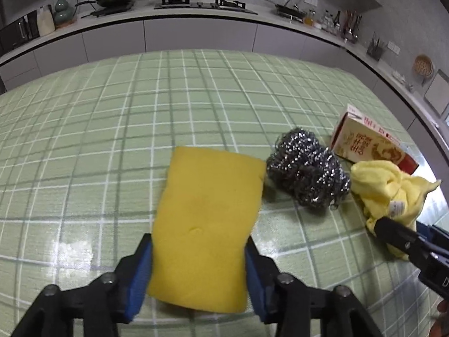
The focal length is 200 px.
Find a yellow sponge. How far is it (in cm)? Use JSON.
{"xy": [210, 204], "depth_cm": 13.4}
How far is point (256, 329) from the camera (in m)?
0.101
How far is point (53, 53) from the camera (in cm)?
102.6
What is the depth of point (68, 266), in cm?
11.5
